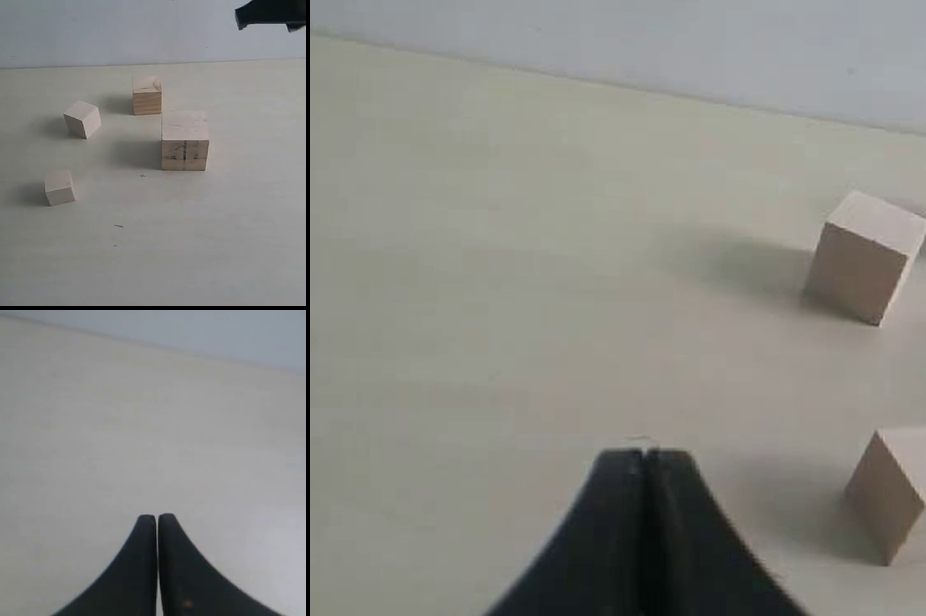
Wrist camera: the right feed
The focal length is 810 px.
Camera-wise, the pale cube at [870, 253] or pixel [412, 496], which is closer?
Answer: pixel [412, 496]
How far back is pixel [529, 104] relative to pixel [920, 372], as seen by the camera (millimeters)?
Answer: 184
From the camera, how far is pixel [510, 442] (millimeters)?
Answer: 348
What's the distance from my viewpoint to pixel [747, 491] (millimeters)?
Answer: 344
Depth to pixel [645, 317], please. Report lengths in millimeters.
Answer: 428
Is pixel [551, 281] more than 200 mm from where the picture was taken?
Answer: yes
